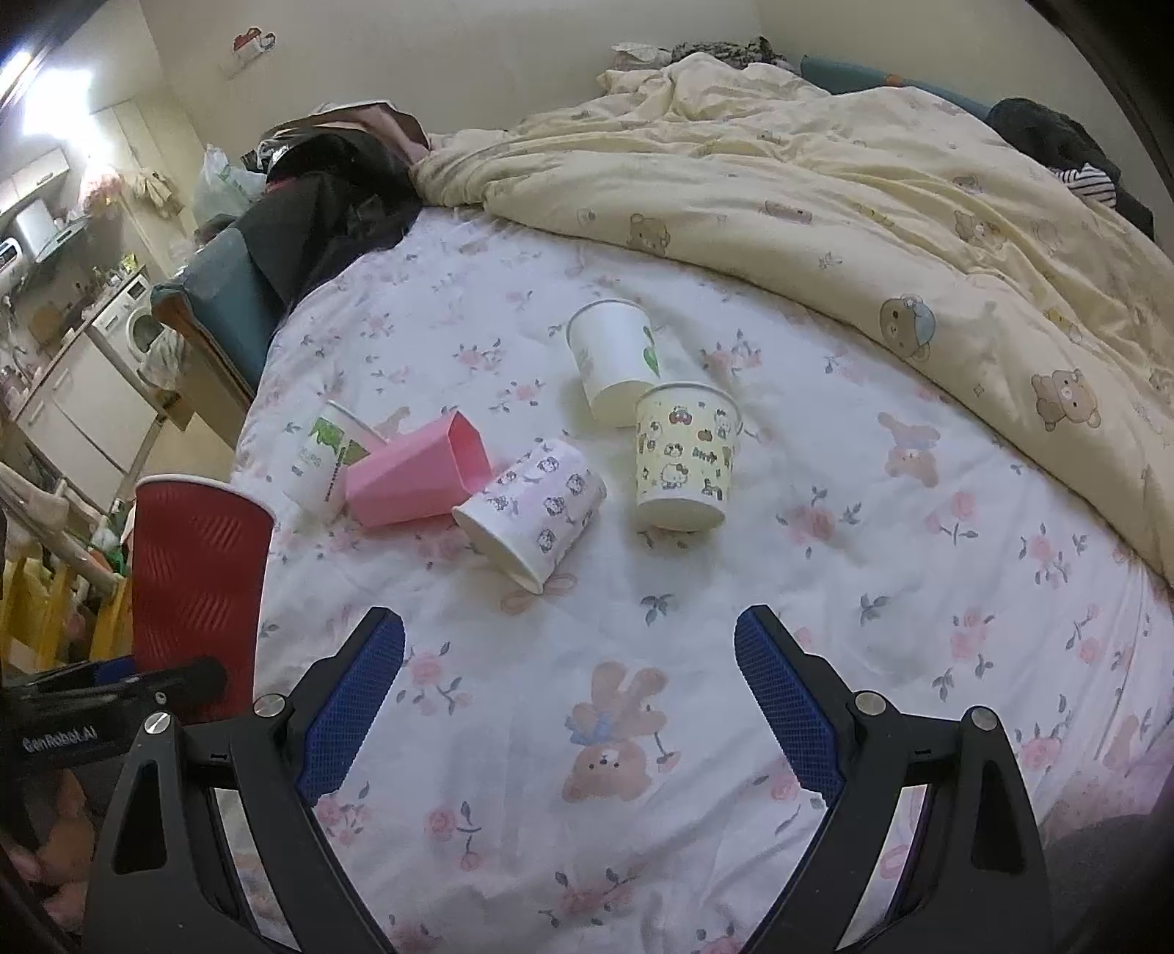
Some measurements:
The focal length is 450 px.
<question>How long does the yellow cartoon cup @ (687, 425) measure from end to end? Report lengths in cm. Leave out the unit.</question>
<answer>8.6</answer>
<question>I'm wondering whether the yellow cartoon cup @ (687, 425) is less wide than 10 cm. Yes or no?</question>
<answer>yes</answer>
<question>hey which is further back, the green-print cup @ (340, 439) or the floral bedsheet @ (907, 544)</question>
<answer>green-print cup</answer>
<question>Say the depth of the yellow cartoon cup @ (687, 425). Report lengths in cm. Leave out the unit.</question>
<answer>24.5</answer>
